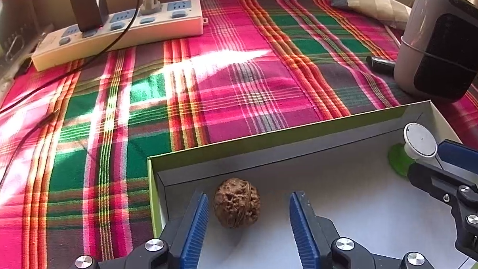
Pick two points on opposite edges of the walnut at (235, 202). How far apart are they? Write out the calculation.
Physical size ≈ 2.8 cm
Opposite edges: (231, 178), (241, 227)
Size in the image = √((241 − 231)² + (227 − 178)²) = 50 px
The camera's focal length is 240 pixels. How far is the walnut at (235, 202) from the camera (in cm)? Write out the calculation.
Depth = focal length × physical size ÷ size in the image = 240 × 2.8 ÷ 50 = 13.4 cm
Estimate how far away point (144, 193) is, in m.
0.153
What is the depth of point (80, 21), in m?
0.237
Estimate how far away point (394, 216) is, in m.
0.149
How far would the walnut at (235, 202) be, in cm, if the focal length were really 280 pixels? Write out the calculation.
Depth = focal length × physical size ÷ size in the image = 280 × 2.8 ÷ 50 = 15.7 cm
